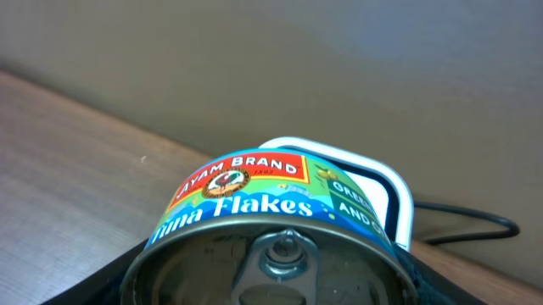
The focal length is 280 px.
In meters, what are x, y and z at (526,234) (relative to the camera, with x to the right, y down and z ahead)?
(0.181, 0.058, 0.191)

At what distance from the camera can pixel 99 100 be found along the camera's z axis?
1.007 feet

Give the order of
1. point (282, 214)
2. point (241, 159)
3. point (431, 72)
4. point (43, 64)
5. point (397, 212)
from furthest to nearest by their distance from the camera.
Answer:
point (43, 64), point (431, 72), point (397, 212), point (241, 159), point (282, 214)

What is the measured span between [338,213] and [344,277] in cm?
1.9

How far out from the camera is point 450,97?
16.3cm

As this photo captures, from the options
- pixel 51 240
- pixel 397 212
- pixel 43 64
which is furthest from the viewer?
pixel 43 64

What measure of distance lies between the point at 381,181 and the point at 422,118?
0.07 meters

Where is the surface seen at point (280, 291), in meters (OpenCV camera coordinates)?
(0.003, 0.037, 0.072)

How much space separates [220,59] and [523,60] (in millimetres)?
186

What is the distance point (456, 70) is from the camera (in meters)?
0.15

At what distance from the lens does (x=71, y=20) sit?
254mm

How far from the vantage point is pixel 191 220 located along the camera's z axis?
63mm

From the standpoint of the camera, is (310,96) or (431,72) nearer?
(431,72)

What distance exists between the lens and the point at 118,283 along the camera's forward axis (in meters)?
0.07

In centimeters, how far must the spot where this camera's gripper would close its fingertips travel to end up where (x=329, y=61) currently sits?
13.4

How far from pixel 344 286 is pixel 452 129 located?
0.484 ft

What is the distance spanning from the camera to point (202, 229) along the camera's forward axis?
0.196 feet

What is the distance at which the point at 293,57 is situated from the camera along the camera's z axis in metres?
0.19

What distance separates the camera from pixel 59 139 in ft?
0.85

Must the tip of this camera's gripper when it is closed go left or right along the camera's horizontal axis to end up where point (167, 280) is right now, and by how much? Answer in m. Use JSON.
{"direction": "left", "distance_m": 0.027}

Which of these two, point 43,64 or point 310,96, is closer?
point 310,96

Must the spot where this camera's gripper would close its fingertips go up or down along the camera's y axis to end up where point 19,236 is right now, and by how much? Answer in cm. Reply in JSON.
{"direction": "down", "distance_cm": 2.4}

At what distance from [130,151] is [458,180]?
27.2cm

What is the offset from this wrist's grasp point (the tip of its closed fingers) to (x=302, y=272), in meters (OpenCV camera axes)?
(0.009, -0.005, -0.027)

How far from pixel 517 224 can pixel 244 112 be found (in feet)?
0.70

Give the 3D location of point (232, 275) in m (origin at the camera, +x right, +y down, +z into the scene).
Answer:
(-0.009, 0.032, 0.071)

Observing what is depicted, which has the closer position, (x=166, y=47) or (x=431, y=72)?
(x=431, y=72)
